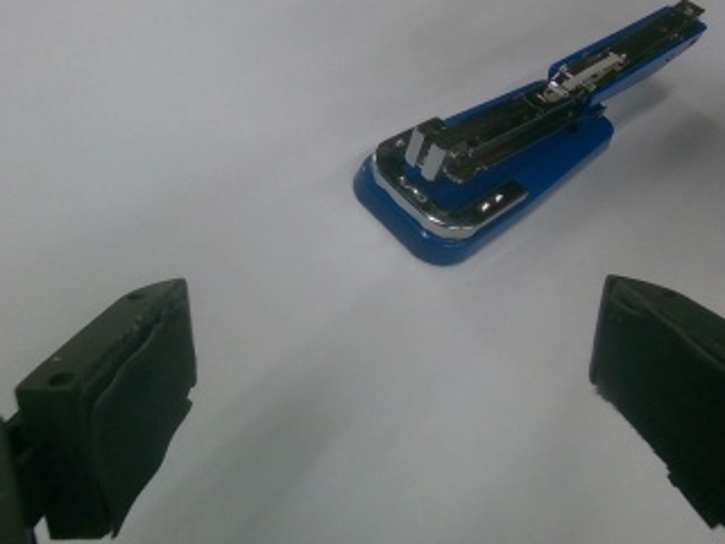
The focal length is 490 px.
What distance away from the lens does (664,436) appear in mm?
78

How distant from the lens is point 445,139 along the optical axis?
0.572 ft

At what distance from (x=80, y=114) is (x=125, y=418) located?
18.3 cm

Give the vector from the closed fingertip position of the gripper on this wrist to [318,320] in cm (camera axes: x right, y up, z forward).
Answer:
(-2.1, -0.9, 5.6)

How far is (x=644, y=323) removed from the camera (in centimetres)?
7.9

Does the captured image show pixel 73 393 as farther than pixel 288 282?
No

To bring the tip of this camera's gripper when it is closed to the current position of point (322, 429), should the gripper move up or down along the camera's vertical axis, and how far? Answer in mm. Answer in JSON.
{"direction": "down", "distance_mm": 40}

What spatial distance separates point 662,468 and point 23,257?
224 millimetres

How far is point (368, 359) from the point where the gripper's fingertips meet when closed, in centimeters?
5.6

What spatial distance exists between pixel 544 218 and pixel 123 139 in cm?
18.2

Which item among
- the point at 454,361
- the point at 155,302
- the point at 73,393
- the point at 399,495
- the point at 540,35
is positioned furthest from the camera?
the point at 540,35

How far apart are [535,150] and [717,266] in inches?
3.67

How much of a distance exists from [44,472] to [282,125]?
0.604 ft

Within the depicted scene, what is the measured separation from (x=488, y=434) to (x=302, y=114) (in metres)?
0.158

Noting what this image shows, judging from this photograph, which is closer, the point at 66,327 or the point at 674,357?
the point at 674,357

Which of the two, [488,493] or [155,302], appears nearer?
[155,302]

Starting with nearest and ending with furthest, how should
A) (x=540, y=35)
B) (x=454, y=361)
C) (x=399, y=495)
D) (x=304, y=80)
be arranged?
(x=399, y=495), (x=454, y=361), (x=304, y=80), (x=540, y=35)

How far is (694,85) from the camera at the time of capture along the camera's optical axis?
0.991 feet

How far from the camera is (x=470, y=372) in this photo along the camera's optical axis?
169mm

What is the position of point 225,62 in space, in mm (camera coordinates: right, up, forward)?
(-68, 104, 240)

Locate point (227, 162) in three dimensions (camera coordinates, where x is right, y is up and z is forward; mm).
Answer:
(-57, 46, 204)

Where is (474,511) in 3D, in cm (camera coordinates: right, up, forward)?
(3.3, -7.0, 14.4)

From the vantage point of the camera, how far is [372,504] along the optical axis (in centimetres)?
14.1

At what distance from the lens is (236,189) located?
0.196 metres

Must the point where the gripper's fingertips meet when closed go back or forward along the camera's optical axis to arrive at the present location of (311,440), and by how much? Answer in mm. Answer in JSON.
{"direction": "forward", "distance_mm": 34}

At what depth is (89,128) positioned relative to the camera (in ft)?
0.660

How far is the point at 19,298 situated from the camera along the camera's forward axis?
0.155 meters
